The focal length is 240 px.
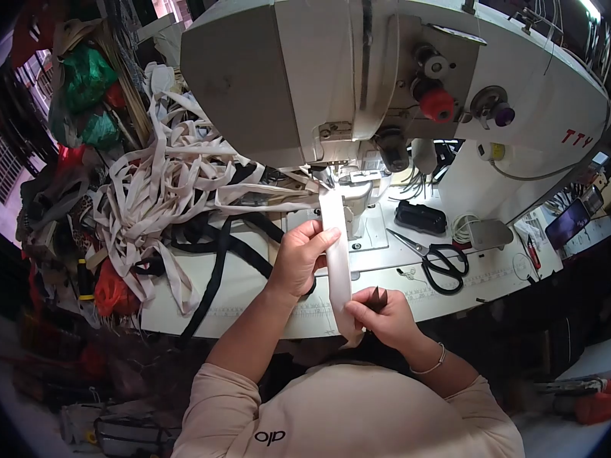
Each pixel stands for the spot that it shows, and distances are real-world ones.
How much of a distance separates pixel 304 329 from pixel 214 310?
18.6 cm

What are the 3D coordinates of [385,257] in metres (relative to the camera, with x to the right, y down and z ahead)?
(0.155, 0.056, 0.438)

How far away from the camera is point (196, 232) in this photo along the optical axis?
1.710 ft

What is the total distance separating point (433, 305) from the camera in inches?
15.18

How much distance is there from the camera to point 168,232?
1.701 feet

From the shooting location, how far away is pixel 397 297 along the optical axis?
27.8 cm

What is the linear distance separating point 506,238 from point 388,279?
258mm

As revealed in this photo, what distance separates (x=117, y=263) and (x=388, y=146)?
63.3 cm

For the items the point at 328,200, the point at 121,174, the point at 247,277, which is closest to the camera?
the point at 328,200

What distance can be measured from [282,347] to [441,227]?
0.458 m

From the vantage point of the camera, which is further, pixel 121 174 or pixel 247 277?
pixel 121 174

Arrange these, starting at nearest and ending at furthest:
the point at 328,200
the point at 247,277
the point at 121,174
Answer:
the point at 328,200, the point at 247,277, the point at 121,174

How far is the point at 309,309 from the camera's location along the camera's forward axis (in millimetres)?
416

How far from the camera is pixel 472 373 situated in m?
0.263

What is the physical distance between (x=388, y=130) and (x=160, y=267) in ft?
1.798

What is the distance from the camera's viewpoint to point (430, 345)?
26.7 cm

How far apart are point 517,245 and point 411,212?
0.315 metres

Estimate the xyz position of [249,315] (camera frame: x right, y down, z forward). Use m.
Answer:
(-0.077, 0.117, 0.300)

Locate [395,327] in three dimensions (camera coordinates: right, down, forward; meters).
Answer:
(0.112, 0.125, 0.261)

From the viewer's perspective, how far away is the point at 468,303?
1.225ft

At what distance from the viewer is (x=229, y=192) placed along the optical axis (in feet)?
1.662

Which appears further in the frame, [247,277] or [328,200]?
[247,277]
